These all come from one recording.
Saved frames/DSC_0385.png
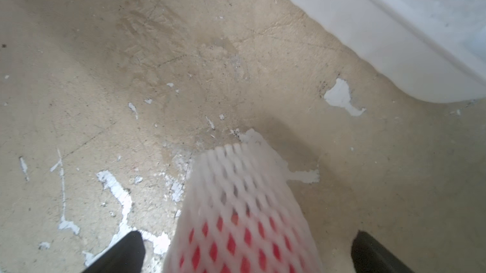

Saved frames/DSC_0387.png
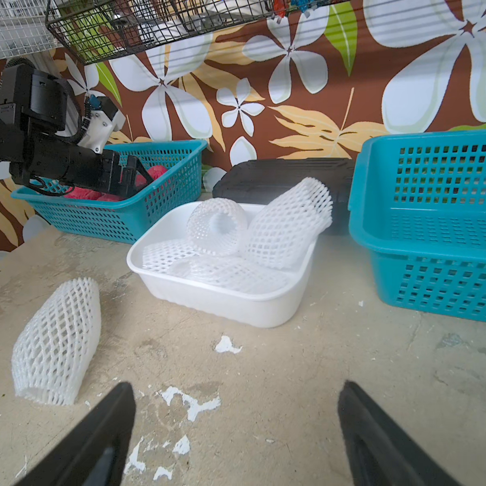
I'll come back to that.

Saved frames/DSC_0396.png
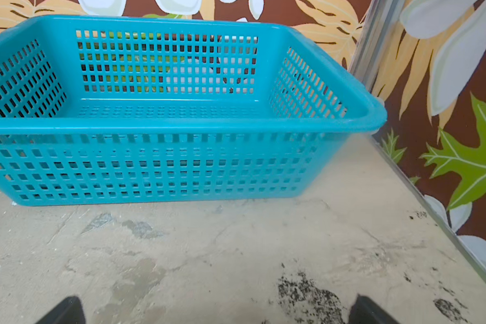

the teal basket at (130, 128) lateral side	left
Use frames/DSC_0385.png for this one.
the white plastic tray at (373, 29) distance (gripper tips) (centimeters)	13
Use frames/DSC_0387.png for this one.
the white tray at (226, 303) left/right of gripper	left
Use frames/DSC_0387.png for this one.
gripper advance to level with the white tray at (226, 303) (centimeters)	18
